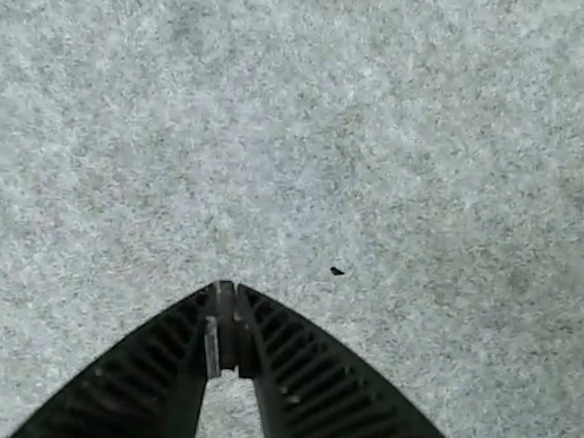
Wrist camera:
| depth at the table at (380, 50) | 25.1 cm |
| camera-to-point (472, 166) distance | 25.8 cm |
| point (514, 364) to point (477, 401) dist | 2.3 cm |
| depth to point (128, 166) | 25.5 cm |
| point (514, 364) observed depth | 27.2 cm |
| estimated depth of point (554, 323) | 26.9 cm |
